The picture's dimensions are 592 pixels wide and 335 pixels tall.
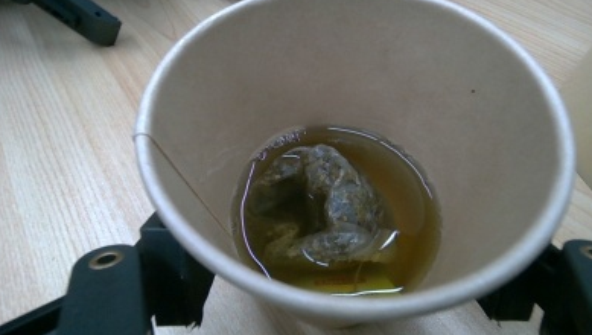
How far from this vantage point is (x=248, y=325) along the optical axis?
113mm

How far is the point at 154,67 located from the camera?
7.58 inches

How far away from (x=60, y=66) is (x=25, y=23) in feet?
0.206

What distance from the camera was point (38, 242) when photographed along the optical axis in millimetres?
134

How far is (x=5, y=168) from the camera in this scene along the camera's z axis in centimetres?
15.6

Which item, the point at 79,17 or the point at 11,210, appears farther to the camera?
the point at 79,17

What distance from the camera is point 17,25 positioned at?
0.224m

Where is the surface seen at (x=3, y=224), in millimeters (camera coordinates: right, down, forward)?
(-121, 24, 139)

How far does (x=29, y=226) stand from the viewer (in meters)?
0.138

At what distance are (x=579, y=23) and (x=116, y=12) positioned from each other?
0.301m

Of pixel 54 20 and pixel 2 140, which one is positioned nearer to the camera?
pixel 2 140

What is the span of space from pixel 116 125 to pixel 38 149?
37 mm

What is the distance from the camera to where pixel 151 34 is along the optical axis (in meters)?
0.213

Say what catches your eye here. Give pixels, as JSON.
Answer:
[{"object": "paper cup", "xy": [346, 76]}]

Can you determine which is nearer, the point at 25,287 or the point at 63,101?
the point at 25,287

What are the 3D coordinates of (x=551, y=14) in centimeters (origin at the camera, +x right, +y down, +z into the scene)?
(16.2, -9.7, 20.3)

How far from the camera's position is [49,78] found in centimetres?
19.1

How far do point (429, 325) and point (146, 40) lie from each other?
0.710 ft
